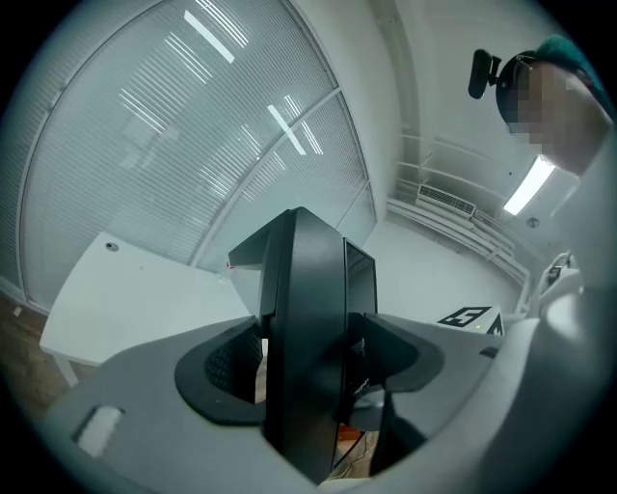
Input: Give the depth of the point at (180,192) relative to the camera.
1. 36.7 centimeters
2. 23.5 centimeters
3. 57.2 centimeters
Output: 3.
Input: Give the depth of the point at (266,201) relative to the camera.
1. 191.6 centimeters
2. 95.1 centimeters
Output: 2.
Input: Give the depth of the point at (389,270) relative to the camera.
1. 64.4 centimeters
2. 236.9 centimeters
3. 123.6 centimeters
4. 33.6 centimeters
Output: 2.
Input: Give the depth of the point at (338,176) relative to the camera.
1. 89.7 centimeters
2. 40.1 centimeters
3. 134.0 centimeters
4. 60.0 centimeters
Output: 3.
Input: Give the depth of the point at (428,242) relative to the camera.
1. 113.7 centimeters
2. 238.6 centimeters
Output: 2.
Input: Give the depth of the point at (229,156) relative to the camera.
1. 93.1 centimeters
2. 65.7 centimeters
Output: 2.
